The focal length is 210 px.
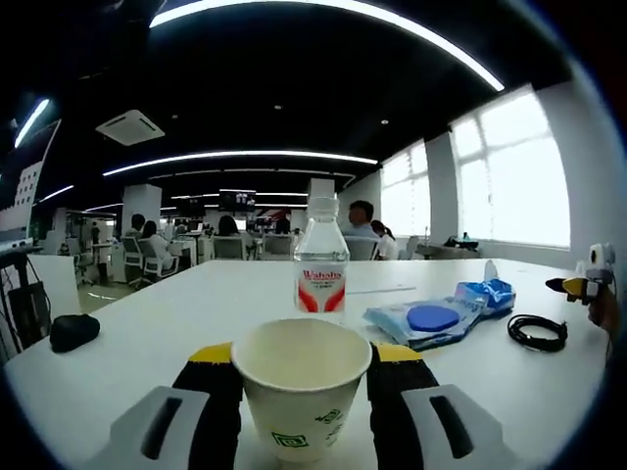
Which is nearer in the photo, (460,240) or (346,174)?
(460,240)

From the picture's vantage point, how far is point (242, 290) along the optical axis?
499 mm

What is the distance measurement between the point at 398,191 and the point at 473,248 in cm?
259.4

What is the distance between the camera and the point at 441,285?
0.544 m

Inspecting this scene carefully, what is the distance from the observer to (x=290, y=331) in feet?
0.349

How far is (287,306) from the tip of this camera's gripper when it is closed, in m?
0.288

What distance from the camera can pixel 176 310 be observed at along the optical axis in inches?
12.44

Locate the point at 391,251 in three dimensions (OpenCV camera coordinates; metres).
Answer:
(1.105, 0.055, 2.666)

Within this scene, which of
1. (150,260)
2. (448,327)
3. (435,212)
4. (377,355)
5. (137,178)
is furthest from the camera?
(137,178)

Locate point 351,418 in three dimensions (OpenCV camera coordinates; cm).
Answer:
(3.3, 13.8, 12.2)

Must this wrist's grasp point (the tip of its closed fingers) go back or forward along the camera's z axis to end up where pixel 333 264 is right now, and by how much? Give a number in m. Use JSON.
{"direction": "forward", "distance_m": 0.069}

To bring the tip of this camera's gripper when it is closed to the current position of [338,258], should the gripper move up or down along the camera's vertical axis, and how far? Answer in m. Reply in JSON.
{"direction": "up", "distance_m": 0.040}

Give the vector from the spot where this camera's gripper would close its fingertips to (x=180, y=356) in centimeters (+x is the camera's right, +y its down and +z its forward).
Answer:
(-15.0, 7.9, 6.1)

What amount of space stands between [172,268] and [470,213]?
169.64 inches

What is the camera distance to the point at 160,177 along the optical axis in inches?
177.67

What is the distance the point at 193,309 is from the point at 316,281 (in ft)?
0.919

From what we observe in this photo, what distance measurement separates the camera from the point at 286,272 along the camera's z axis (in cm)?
75.6

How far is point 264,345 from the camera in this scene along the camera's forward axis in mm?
97

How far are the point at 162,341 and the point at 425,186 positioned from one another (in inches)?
159.02

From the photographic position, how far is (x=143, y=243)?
2.377 meters

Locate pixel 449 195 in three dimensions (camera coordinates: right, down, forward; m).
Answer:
(2.158, -0.803, 2.613)

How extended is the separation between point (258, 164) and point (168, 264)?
12.172ft

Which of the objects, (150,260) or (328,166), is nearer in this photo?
(150,260)

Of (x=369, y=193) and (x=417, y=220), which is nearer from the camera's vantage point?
(x=417, y=220)

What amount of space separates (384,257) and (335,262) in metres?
2.598

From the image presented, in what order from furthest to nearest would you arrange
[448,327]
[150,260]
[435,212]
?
1. [435,212]
2. [150,260]
3. [448,327]

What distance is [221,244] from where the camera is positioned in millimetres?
2708
